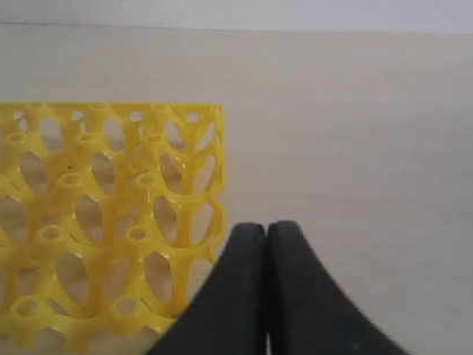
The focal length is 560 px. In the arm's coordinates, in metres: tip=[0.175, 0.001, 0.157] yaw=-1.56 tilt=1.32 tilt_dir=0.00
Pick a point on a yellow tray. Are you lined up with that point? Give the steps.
Yellow tray: at (66, 221)
Spot straight below the gripper: below the image
Gap right in the image ≈ -0.107 m
Gap up in the image ≈ 0.166 m
Image right, in the arm's axes = (cos(yaw), sin(yaw)) = (cos(-1.56), sin(-1.56)) = (0.011, -1.000)
Image up, in the arm's axes = (-sin(yaw), cos(yaw)) = (1.000, 0.011)
Move = gap right · image right + gap up · image up = -0.107 · (0.011, -1.000) + 0.166 · (1.000, 0.011) = (0.165, 0.109) m
Goal = tip + move = (0.175, 0.001) + (0.165, 0.109) = (0.340, 0.110) m
Distance to move = √(0.165² + 0.109²) = 0.198 m
Lined up (within 0.02 m)? 0.198 ≥ 0.02, so no
